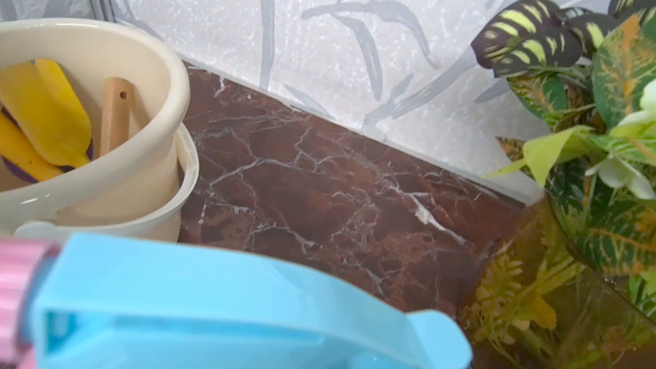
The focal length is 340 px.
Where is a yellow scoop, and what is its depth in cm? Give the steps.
Pixel: (31, 88)
Edges: (22, 130), (73, 92)
Span in pixels = sqrt((73 - 22)^2 + (130 - 92)^2) = 64 px
Actual span ≈ 5.9 cm
Distance = focal length * actual span / span in pixels = 340 * 5.9 / 64 = 31.3 cm
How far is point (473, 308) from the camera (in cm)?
33.4
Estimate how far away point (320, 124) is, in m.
0.542
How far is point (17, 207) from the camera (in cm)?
16.7
